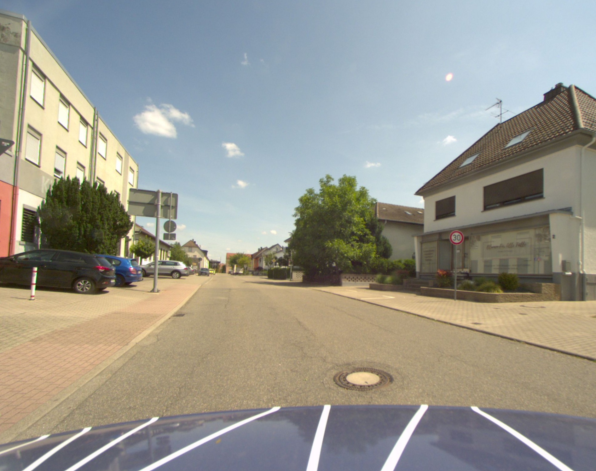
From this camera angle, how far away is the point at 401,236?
92.7 ft

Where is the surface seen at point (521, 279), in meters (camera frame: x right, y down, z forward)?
(11.08, 2.13, 12.90)

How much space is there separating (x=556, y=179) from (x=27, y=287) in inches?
858

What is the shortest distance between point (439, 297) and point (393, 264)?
12.2 m

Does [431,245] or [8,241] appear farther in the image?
[431,245]

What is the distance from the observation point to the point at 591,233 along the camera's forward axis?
459 inches

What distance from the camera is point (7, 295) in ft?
33.0

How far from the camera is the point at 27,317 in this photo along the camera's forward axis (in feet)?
24.4

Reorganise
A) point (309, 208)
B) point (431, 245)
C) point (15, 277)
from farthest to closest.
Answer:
1. point (309, 208)
2. point (431, 245)
3. point (15, 277)

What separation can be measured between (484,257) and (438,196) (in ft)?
20.9

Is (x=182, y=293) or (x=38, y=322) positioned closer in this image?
(x=38, y=322)

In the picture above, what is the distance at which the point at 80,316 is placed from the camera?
26.7 ft

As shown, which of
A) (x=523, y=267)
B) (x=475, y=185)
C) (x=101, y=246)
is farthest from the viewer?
(x=475, y=185)

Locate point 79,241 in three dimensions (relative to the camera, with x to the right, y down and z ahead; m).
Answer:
(-10.56, 0.39, 15.43)

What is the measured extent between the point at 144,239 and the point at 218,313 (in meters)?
30.2

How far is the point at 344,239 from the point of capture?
2403 centimetres

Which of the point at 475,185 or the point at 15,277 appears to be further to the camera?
the point at 475,185

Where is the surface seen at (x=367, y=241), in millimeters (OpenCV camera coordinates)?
(6422, 524, 25435)

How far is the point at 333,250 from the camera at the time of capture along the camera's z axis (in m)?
22.8

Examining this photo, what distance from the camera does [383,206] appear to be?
105 feet

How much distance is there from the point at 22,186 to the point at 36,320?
10356 millimetres

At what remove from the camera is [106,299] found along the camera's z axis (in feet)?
37.8

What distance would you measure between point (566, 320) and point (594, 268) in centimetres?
760
